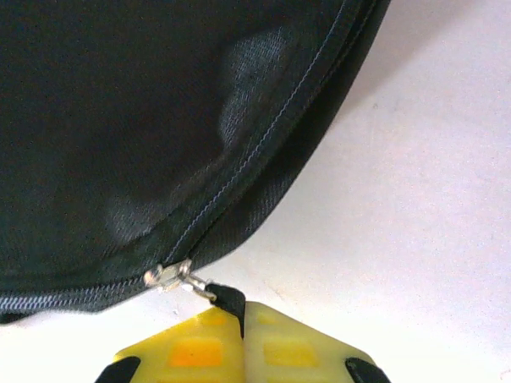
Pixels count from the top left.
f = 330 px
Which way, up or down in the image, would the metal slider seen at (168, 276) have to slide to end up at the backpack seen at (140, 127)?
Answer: up
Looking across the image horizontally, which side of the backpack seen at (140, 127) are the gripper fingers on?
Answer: right
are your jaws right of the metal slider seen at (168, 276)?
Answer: yes
